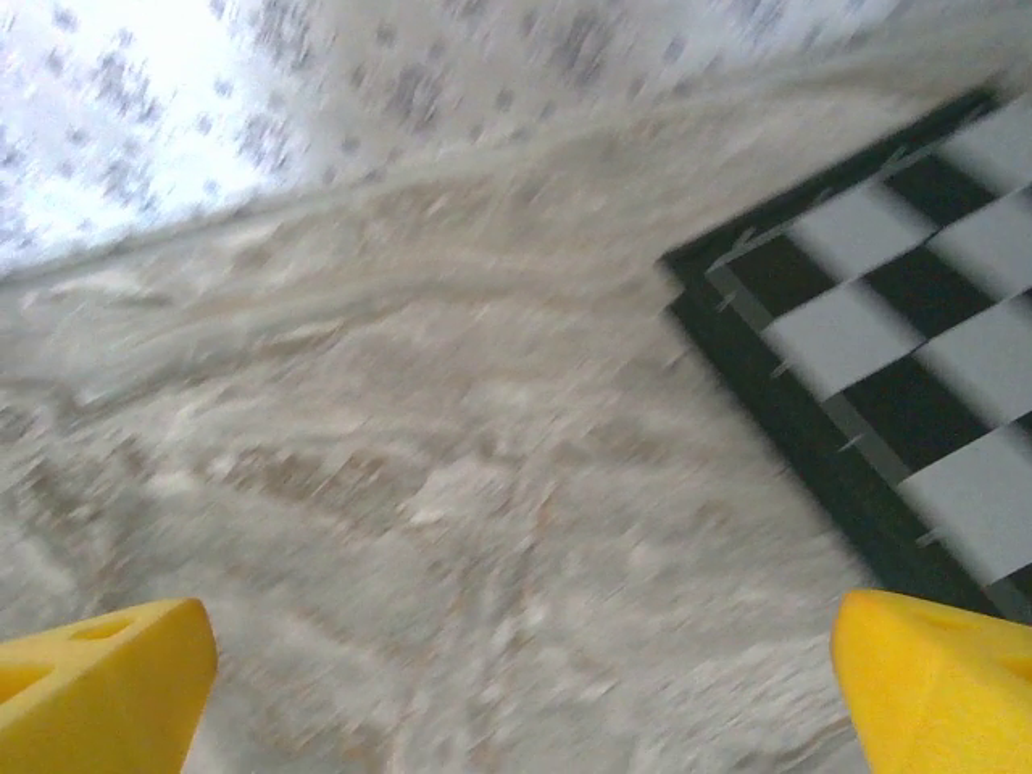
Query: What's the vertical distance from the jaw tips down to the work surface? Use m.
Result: approximately 0.18 m
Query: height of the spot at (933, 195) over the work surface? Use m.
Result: approximately 0.04 m
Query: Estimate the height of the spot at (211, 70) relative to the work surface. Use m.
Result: approximately 0.10 m
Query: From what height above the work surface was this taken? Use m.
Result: approximately 0.28 m
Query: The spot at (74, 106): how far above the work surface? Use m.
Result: approximately 0.10 m
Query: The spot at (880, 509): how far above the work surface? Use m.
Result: approximately 0.04 m
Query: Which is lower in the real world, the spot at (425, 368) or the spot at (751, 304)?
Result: the spot at (425, 368)
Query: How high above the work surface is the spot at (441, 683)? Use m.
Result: approximately 0.00 m
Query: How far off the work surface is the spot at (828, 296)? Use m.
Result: approximately 0.04 m
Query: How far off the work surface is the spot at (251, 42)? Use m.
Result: approximately 0.10 m
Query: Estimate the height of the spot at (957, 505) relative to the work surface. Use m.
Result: approximately 0.04 m
